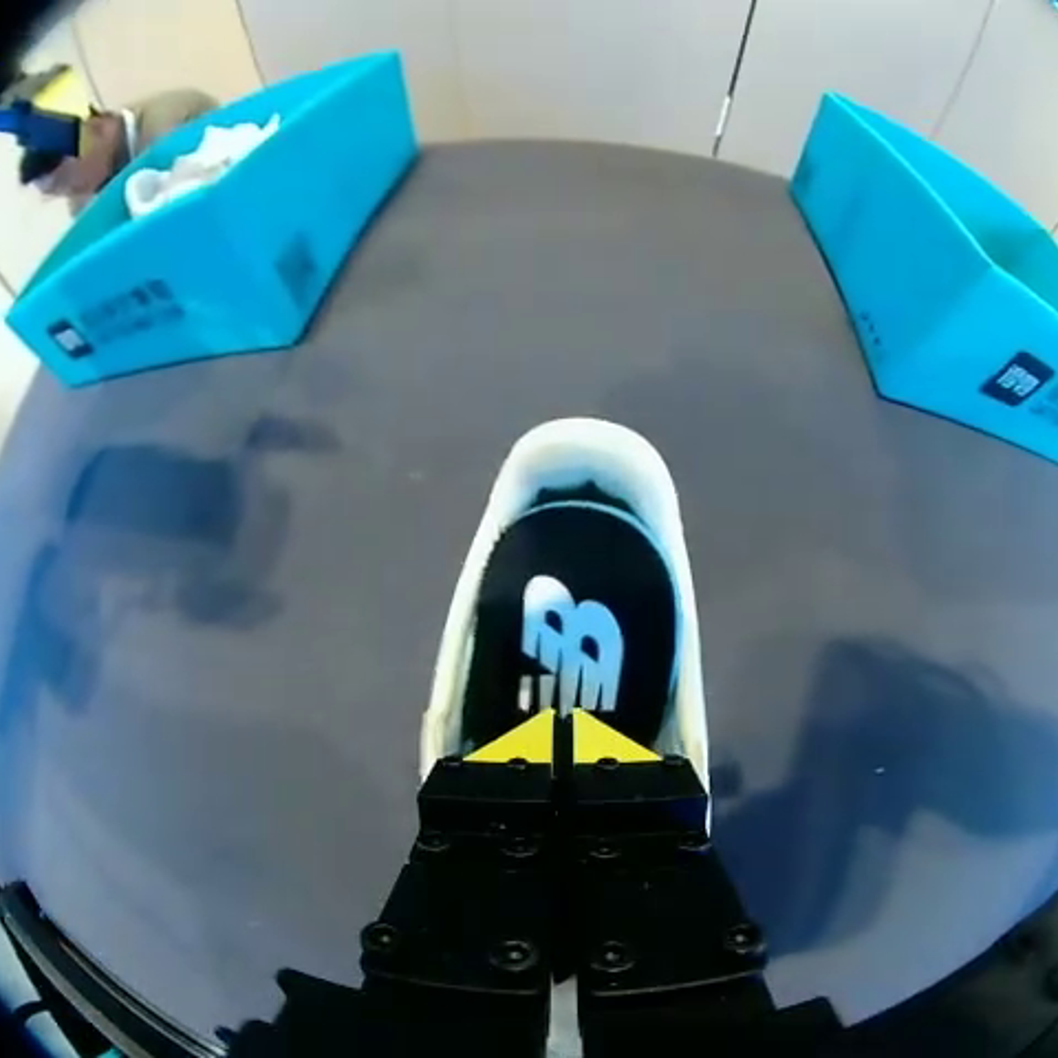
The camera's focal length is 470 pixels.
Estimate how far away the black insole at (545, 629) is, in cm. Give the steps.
Actual span ≈ 5.4 cm
Endpoints: (474, 629), (675, 629)
Apparent span = 675 - 474 = 201 px
Distance from the camera = focal length * actual span / apparent span = 470 * 5.4 / 201 = 12.6 cm
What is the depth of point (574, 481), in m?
0.111
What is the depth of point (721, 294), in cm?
28.4
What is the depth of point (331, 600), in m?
0.211
